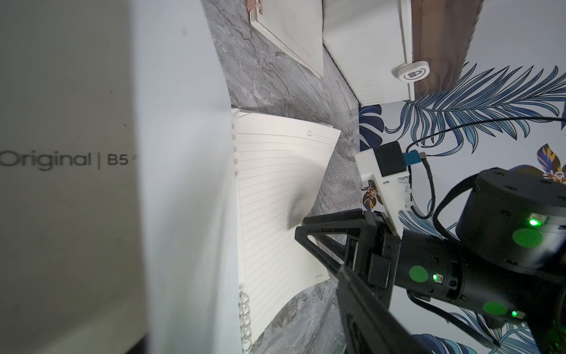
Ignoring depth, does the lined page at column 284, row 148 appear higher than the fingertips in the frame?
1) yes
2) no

1)

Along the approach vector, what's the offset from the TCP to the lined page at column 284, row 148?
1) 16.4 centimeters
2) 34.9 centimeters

1)

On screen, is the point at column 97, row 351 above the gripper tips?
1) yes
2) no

2)

